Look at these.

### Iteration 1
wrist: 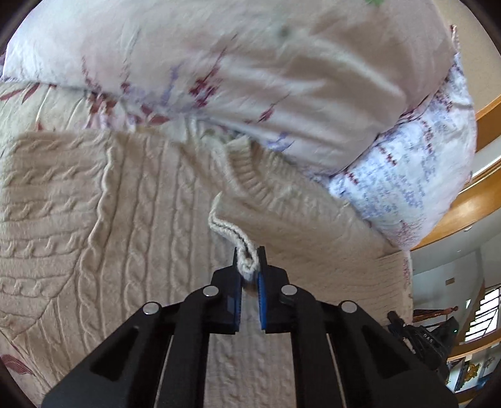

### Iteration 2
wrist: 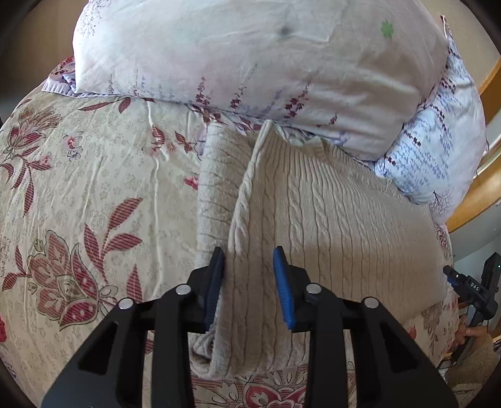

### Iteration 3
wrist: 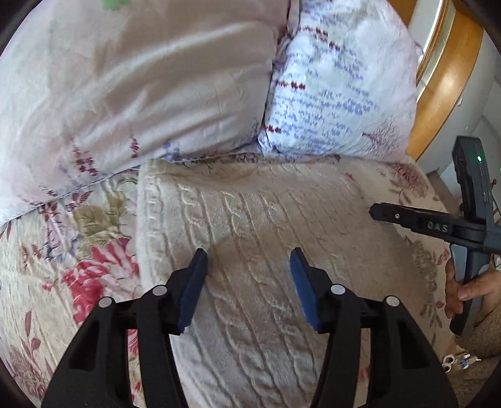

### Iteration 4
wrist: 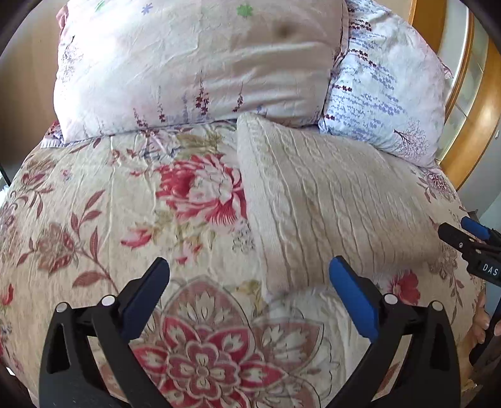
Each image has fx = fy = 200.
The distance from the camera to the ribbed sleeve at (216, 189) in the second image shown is 14.3 cm.
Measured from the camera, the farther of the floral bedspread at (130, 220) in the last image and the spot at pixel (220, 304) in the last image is the floral bedspread at (130, 220) in the last image.
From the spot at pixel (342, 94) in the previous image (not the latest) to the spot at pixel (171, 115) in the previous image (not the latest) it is 21.7 cm.
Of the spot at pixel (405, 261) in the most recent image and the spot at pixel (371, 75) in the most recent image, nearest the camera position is the spot at pixel (405, 261) in the most recent image.
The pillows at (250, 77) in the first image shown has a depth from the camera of 11.5 cm.
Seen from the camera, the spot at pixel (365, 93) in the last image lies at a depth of 27.0 cm.
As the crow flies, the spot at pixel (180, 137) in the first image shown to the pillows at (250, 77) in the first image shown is 7.9 cm.
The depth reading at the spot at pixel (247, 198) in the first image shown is 16.8 cm.
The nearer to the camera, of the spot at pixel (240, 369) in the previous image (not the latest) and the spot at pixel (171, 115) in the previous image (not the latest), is the spot at pixel (240, 369) in the previous image (not the latest).
